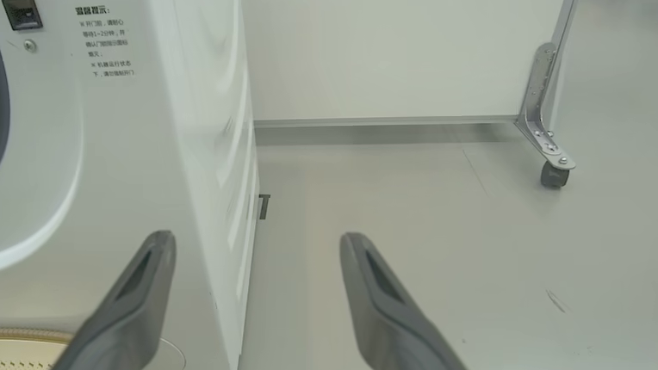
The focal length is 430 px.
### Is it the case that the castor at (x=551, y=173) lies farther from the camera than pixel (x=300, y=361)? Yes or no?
Yes.

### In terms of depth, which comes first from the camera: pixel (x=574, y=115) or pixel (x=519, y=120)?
Pixel (x=519, y=120).

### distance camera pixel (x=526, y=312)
Approximately 65.0 cm.

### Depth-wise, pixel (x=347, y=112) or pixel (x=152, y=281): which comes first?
Pixel (x=152, y=281).

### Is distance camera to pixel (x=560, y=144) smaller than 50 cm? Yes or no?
No.

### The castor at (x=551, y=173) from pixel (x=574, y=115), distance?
Approximately 38.9 cm.

